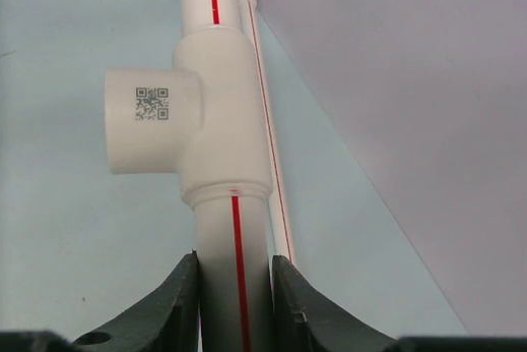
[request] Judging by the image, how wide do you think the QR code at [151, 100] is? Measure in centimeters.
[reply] About 1.1 centimeters.
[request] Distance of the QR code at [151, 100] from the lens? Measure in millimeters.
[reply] It's about 145 millimeters away.
